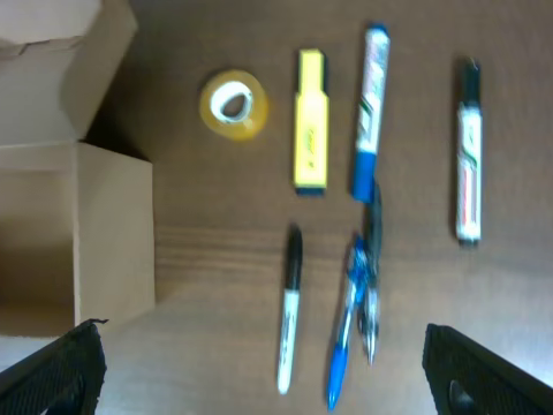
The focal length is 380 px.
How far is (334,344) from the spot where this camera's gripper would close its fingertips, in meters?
0.237

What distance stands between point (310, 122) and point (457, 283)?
6.78 inches

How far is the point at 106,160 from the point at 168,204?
0.077m

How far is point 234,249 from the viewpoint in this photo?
1.084 feet

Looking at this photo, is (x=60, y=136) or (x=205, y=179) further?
(x=205, y=179)

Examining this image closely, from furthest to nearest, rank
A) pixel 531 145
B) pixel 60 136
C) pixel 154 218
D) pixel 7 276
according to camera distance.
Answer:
pixel 7 276, pixel 154 218, pixel 531 145, pixel 60 136

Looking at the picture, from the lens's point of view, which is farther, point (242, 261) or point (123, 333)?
point (123, 333)

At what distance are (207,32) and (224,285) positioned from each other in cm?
22.9

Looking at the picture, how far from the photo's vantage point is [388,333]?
30.5cm

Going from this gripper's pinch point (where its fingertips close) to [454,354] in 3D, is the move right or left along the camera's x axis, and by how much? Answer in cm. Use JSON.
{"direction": "right", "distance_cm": 4.1}

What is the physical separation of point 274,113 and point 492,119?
0.173 m

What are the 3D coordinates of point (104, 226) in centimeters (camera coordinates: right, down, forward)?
(-13.0, 1.4, 27.9)

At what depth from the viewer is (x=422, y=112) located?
0.302 meters

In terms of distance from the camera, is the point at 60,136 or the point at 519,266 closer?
the point at 60,136

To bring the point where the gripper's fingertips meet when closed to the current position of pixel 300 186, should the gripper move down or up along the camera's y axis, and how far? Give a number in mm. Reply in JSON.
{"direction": "up", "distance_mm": 52}

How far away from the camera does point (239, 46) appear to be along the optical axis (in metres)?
0.333

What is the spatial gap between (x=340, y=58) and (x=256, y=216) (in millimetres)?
152

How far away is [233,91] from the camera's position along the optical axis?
1.042 ft

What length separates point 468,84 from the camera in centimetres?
28.5

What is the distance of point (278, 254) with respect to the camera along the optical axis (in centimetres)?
32.3

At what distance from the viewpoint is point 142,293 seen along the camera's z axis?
12.86 inches

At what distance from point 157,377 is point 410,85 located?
34.0 cm

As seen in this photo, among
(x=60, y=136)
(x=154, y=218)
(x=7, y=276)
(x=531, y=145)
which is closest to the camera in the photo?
(x=60, y=136)

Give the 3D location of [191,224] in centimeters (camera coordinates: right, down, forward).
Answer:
(-7.7, 1.5, 33.8)

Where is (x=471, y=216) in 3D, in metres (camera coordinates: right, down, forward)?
(0.146, 0.006, 0.281)

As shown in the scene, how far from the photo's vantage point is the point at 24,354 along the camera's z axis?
1.216ft

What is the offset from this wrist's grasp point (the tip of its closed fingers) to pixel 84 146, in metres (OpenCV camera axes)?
(-0.131, -0.077, 0.161)
